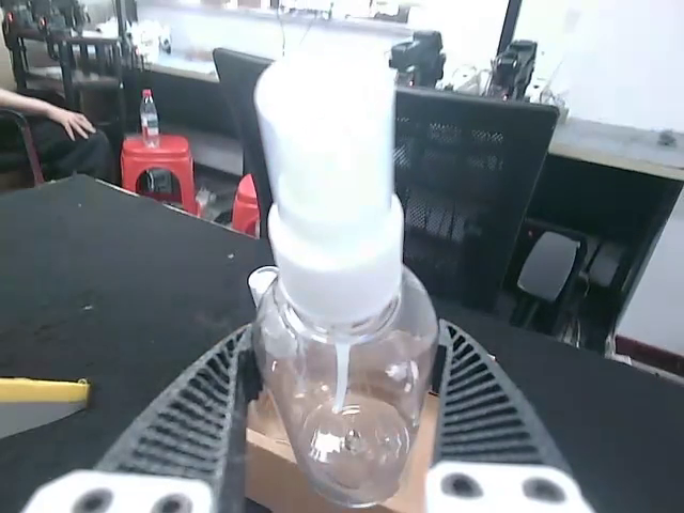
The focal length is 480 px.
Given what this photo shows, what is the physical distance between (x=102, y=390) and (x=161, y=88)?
206.7 centimetres

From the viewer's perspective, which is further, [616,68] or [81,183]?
[616,68]

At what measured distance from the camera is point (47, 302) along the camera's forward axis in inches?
17.36

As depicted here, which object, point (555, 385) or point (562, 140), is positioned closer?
point (555, 385)

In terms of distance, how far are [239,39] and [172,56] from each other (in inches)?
14.13

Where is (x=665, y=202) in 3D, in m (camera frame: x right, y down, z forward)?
(1.015, -0.151, 1.496)

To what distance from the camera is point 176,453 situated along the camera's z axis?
0.084m

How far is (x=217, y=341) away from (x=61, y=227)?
294 mm

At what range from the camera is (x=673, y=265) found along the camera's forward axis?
1537 mm

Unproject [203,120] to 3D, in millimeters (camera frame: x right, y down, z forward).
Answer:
(-589, -588, 2174)

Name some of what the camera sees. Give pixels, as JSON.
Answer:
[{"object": "held bottle", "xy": [347, 429]}]

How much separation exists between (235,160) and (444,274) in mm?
1697

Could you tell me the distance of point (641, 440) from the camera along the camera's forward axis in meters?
0.346

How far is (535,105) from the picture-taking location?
0.559 meters

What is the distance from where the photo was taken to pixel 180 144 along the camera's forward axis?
1670 mm

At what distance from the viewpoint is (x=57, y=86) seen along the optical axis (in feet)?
5.987

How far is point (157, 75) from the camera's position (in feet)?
6.999

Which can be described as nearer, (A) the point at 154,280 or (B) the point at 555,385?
(B) the point at 555,385
